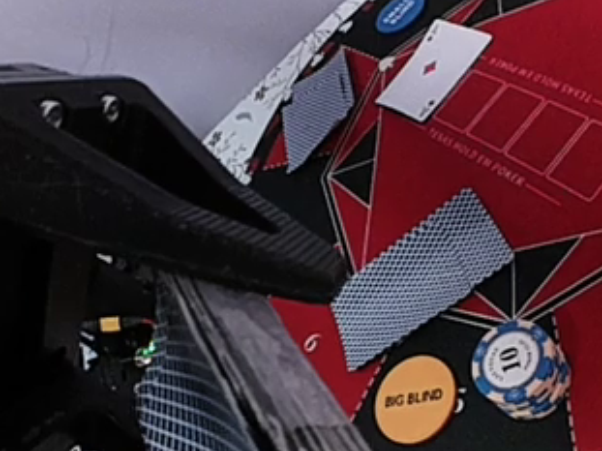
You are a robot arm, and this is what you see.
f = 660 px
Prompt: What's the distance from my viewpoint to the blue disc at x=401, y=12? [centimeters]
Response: Looks like 53.8 cm.

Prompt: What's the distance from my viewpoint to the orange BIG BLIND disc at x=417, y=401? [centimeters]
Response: Looks like 33.3 cm.

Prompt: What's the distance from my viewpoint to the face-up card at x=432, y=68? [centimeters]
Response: Looks like 47.4 cm.

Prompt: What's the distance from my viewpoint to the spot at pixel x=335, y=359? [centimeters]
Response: Looks like 38.7 cm.

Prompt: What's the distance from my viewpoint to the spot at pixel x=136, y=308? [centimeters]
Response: Looks like 53.3 cm.

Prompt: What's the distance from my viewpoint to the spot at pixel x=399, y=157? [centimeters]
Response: Looks like 44.6 cm.

